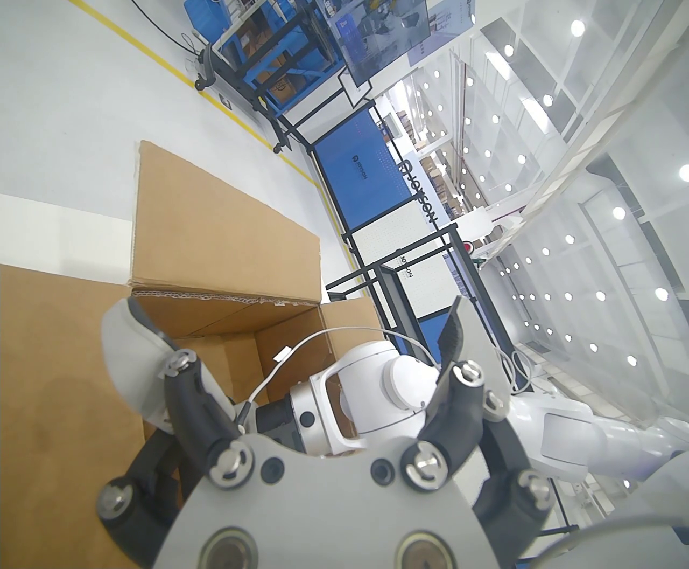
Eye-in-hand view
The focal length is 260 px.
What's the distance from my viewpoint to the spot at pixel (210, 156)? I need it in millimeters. 1691 millimeters
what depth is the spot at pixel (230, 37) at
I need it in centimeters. 252.0 centimeters
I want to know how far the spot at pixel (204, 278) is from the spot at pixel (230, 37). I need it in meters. 3.591 meters
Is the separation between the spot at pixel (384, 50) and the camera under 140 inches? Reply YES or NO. YES
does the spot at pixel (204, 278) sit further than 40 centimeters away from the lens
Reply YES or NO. NO
